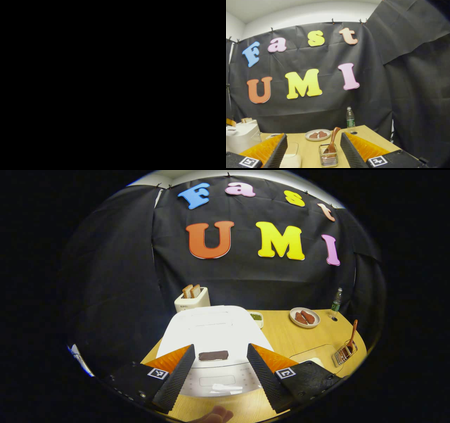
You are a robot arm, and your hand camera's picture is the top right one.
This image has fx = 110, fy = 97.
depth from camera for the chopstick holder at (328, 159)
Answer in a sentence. It's 0.350m away.
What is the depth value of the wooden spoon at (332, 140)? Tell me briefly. Roughly 0.440m.
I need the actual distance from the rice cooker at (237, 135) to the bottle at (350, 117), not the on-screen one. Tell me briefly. About 0.747m, straight-line.
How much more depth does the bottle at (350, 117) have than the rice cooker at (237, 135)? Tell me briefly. 0.497m.
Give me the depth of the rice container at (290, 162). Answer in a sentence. It's about 0.332m away.
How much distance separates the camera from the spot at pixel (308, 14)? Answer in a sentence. I'd say 1.442m.
